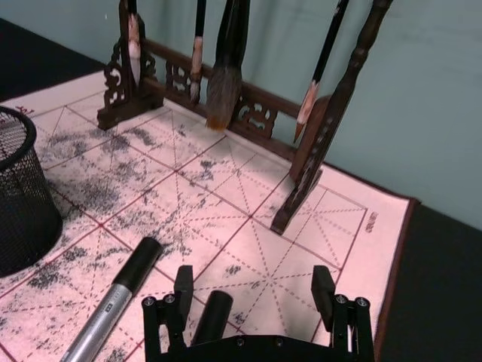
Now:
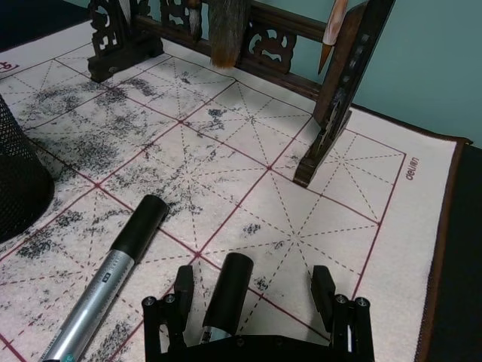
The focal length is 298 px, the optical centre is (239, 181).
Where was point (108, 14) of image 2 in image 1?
[120, 75]
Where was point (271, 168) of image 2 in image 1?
[252, 217]
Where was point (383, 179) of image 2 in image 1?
[347, 231]
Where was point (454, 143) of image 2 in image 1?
[407, 202]
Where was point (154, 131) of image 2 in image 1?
[153, 178]
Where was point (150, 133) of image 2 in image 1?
[149, 179]
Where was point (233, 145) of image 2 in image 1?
[220, 194]
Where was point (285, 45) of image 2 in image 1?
[267, 117]
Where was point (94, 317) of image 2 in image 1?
[96, 342]
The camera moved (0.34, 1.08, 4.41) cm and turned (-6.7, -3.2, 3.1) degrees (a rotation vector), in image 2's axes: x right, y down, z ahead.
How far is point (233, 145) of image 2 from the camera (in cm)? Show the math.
Same point in image 1: (220, 194)
Lens distortion: small
Without the rotation = (220, 194) rotated by (6.7, 3.2, -3.1) degrees = (236, 160)
Shift in y = 160 - 145 = 15 px
Pixels from centre = 160 - 181 = -21 px
Depth = (focal length × move down - pixels from centre × move ahead) / shift = (298 × 1.08 - (-21) × 4.41) / 15 = (321.84 - (-92.61)) / 15 = 414.45 / 15 = 27.6 cm
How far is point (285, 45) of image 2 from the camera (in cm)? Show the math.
Same point in image 1: (267, 117)
Lens distortion: small
Without the rotation = (267, 117) rotated by (6.7, 3.2, -3.1) degrees = (281, 77)
Shift in y = 77 - 45 = 32 px
Pixels from centre = 77 - 181 = -104 px
Depth = (focal length × move down - pixels from centre × move ahead) / shift = (298 × 1.08 - (-104) × 4.41) / 32 = (321.84 - (-458.64)) / 32 = 780.48 / 32 = 24.4 cm
